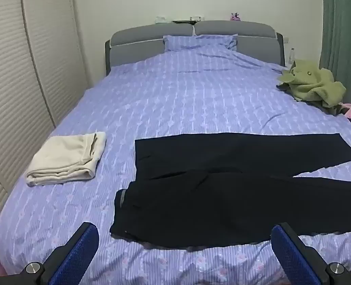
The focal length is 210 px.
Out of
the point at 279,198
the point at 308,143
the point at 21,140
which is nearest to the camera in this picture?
the point at 279,198

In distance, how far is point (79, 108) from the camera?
1214mm

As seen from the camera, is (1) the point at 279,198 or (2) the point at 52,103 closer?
(1) the point at 279,198

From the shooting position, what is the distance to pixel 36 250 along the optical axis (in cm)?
48.6

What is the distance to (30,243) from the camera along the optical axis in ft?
1.639

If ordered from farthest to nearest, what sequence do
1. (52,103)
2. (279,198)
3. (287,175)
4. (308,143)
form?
(52,103) → (308,143) → (287,175) → (279,198)

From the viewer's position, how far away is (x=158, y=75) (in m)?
1.551

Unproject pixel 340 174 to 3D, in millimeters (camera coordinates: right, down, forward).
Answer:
(607, 99, 590)

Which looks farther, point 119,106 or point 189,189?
point 119,106

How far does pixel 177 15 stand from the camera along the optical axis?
6.637ft

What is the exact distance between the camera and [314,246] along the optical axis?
1.363ft

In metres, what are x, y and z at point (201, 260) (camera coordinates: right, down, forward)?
(0.061, 0.287, 0.449)

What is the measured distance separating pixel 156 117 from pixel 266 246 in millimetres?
724

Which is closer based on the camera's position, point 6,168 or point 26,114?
point 6,168

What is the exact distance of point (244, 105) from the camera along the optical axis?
102.3 centimetres

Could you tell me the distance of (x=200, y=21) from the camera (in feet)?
6.472

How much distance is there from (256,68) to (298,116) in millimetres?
856

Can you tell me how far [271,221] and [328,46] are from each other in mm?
2275

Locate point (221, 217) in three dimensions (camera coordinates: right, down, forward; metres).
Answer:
(0.121, 0.196, 0.518)

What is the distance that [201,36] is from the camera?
1.870m

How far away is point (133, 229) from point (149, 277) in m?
0.131

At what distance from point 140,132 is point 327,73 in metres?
1.193

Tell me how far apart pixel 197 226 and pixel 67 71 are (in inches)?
85.91
